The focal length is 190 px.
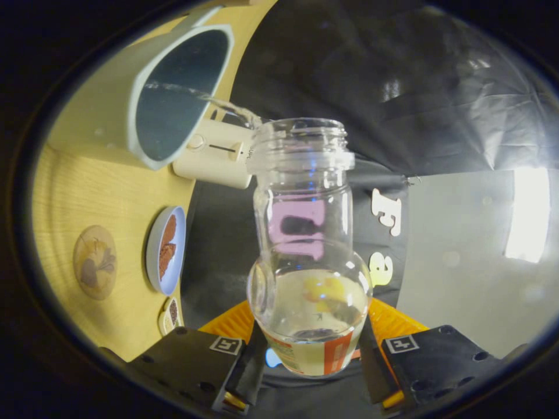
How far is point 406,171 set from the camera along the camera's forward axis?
1287 millimetres

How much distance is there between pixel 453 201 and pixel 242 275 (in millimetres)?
1713

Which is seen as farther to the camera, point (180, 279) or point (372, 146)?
point (372, 146)

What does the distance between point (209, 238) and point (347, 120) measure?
941mm

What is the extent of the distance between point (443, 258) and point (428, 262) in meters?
0.151

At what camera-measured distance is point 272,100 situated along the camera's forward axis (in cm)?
78.9

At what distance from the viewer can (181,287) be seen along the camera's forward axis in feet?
2.164

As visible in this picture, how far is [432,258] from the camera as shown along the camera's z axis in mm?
1202

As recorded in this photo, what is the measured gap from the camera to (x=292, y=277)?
8.0 cm

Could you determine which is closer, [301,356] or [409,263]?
[301,356]

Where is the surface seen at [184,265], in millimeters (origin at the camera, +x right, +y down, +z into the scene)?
(-404, 252, 696)

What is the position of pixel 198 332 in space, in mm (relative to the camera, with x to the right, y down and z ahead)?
(-47, 71, 73)

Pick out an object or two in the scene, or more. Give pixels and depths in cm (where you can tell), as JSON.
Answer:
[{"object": "thin stream", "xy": [225, 106]}, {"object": "bottle", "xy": [305, 244], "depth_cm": 7.9}, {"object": "pale cup", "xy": [166, 99]}]

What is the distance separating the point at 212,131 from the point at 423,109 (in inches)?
35.67

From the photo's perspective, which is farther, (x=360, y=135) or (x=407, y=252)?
(x=407, y=252)

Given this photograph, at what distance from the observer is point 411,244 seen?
1384 millimetres

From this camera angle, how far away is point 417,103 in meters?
0.571

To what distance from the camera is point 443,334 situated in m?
0.043
